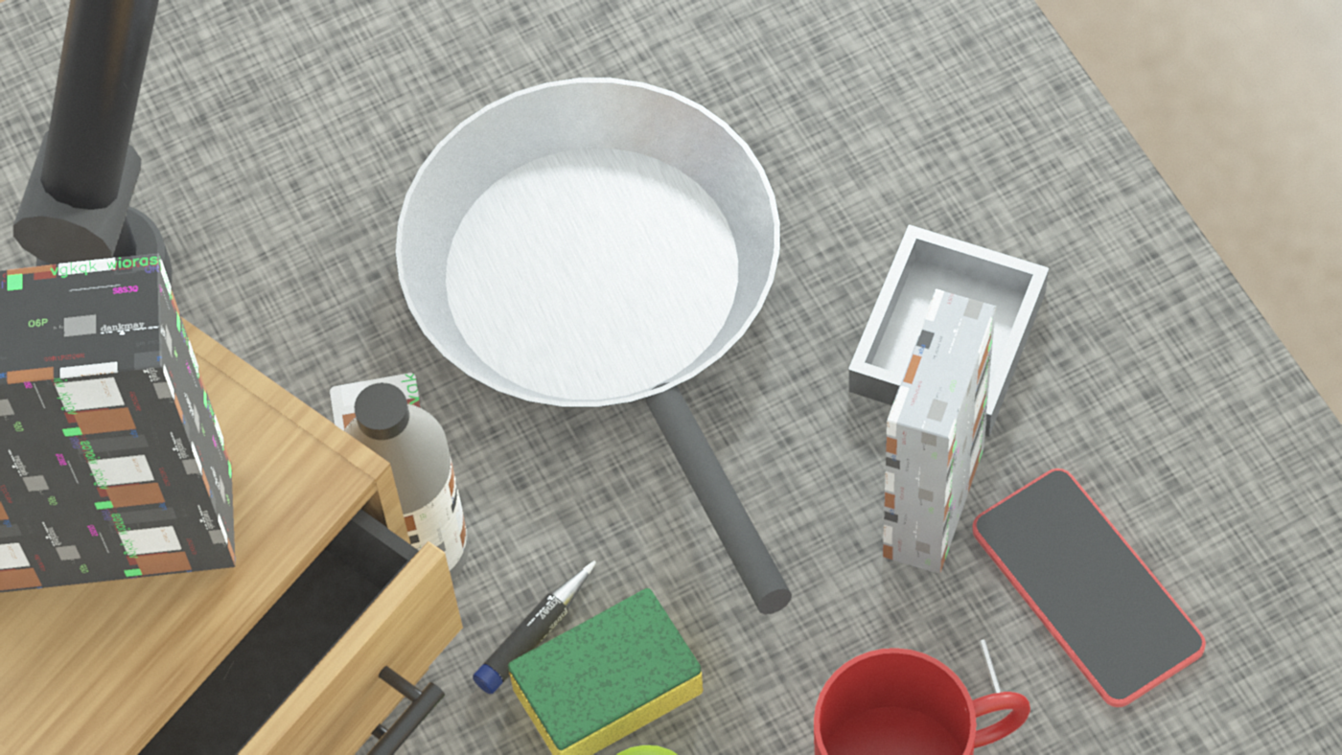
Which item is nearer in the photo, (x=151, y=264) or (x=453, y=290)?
(x=151, y=264)

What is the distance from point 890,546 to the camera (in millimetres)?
1968

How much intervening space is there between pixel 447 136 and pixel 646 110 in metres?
0.13

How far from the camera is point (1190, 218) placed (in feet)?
6.86

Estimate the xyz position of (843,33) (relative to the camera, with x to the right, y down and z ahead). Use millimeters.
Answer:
(114, -228, 2171)

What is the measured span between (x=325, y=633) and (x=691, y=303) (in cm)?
36.7

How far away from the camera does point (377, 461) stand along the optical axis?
1.76m

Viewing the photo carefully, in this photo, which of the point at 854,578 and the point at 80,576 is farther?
the point at 854,578

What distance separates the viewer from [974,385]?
1870 mm

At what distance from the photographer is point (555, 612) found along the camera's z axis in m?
1.96

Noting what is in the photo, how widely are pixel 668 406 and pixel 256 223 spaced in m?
0.32

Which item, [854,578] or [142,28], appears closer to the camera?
[142,28]

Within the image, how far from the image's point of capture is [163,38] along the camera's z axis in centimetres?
219.2

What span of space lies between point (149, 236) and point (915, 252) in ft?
1.59

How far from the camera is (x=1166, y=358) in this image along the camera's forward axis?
204.3 cm

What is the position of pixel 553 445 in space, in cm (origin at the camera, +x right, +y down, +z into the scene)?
(-7.3, 4.2, 203.2)

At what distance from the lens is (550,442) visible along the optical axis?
2033 mm

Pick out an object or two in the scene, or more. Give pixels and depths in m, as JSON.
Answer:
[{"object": "marker", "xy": [529, 632], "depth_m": 1.953}, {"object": "phone", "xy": [1088, 587], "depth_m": 1.961}]
